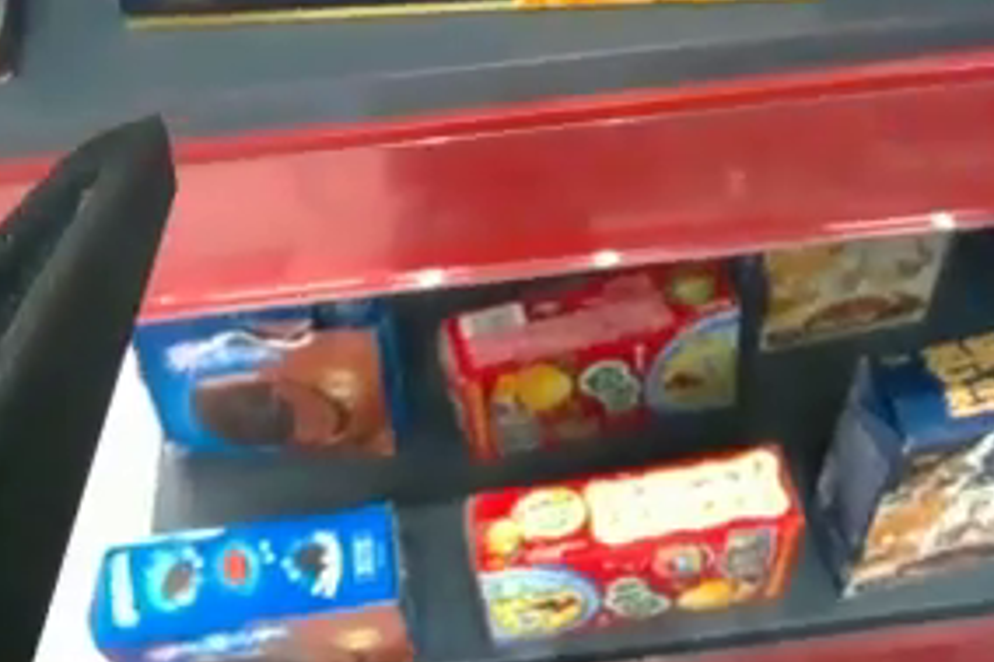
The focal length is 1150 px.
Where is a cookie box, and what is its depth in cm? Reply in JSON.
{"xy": [600, 355], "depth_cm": 56.6}
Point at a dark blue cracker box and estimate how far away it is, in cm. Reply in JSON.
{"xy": [250, 611], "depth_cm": 48.5}
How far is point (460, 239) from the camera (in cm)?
25.1
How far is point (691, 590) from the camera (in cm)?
53.5
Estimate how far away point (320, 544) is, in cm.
49.8
